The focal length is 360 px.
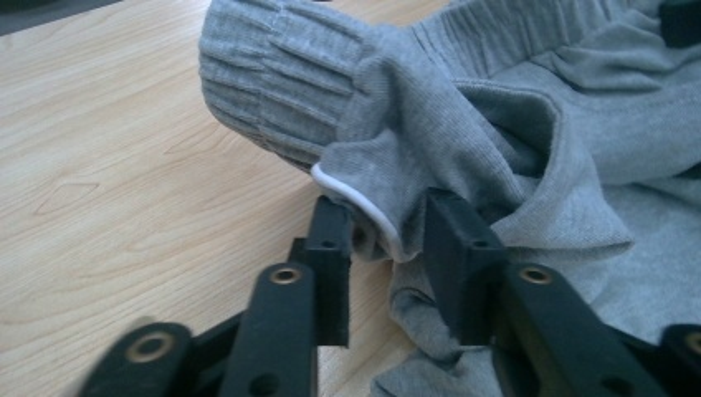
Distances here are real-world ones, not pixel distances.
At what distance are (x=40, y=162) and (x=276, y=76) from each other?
7.19 inches

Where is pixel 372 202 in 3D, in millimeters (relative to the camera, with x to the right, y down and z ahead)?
(6, 1, 97)

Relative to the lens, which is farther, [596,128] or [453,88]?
[596,128]

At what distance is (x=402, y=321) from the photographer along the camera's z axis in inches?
5.81

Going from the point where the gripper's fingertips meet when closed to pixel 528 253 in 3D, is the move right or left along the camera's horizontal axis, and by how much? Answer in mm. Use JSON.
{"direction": "right", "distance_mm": 46}

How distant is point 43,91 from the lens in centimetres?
23.6

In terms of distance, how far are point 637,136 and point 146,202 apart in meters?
0.24

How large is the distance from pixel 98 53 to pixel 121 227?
0.16 metres

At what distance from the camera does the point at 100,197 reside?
7.48 inches

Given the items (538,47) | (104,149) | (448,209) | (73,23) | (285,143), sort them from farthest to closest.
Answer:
(73,23) → (104,149) → (538,47) → (285,143) → (448,209)

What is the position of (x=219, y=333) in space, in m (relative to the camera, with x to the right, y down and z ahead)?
(-0.024, 0.024, 0.064)

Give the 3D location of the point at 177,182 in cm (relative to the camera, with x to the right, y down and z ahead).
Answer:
(-9.6, -0.9, 19.7)

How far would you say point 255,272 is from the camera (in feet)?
0.56

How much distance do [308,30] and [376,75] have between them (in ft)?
0.08

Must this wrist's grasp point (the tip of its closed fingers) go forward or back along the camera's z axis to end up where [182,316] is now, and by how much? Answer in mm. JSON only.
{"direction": "forward", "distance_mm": 43}

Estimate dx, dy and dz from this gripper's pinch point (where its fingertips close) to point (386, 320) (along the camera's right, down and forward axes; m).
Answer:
(0.006, 0.046, 0.045)

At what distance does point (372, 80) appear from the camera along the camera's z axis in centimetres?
9.9

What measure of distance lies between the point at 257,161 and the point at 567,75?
0.564 feet

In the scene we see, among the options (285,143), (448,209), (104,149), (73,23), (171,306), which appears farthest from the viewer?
(73,23)

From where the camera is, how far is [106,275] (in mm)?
166

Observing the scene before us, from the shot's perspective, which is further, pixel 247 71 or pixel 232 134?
pixel 232 134

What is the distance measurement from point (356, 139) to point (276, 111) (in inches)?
1.13

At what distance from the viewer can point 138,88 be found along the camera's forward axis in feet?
0.79

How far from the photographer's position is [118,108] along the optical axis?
230 mm

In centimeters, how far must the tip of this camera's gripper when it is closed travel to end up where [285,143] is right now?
4.0

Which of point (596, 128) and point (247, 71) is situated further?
point (596, 128)

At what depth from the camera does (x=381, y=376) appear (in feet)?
0.46
